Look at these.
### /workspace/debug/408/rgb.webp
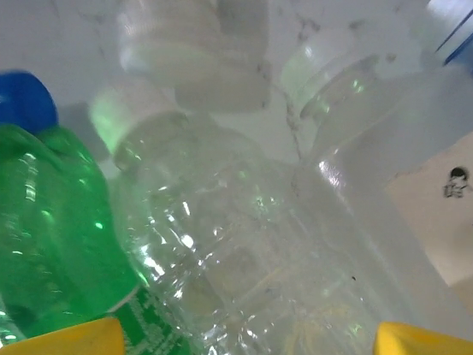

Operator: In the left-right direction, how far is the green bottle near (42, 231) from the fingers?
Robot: 0.076 meters to the left
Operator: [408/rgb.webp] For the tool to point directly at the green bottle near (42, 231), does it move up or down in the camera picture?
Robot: Up
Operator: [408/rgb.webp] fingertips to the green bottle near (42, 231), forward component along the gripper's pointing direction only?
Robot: 0.037 meters
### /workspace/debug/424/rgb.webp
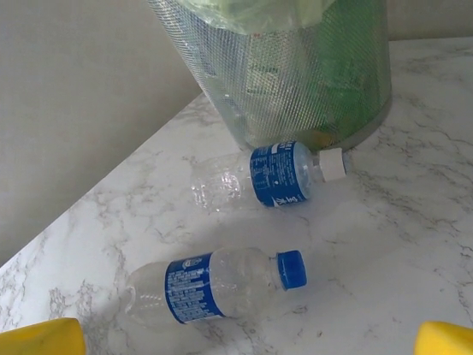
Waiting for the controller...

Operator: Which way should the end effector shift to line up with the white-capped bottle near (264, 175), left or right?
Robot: Right
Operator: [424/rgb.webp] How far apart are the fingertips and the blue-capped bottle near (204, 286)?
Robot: 0.178 meters
